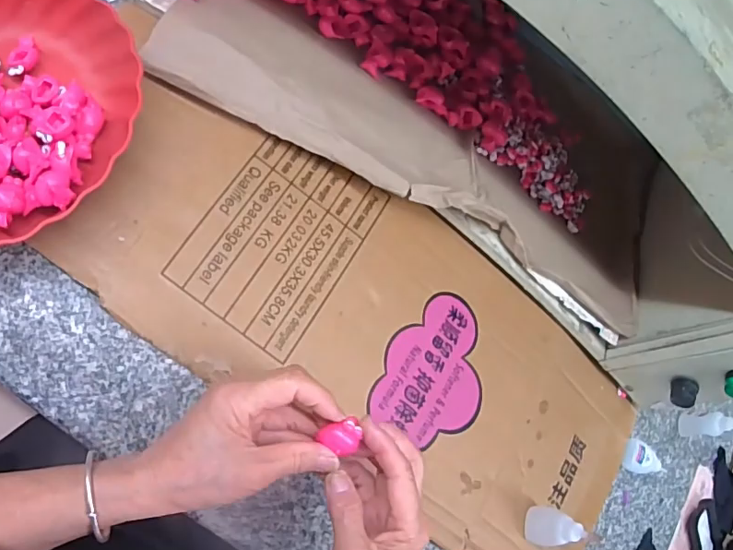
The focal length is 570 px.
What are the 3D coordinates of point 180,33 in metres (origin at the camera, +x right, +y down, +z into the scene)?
(-0.143, -0.208, 0.432)

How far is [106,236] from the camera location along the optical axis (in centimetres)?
37.9

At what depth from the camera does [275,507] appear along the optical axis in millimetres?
397

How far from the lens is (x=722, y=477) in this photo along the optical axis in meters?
0.644

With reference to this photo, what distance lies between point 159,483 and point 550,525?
1.104ft

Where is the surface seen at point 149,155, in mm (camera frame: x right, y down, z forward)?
(-162, -96, 409)

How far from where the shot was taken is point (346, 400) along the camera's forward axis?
43.2 centimetres

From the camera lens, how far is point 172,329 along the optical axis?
1.268ft

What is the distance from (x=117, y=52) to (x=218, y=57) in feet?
0.282

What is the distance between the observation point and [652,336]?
19.60 inches

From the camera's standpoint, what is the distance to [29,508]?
0.880 ft

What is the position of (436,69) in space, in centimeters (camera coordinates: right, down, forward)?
(7.4, -19.5, 51.7)

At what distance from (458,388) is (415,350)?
0.052 m

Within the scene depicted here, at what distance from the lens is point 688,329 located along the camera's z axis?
1.489 ft

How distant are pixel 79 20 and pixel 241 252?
0.233 metres

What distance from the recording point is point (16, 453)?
469mm
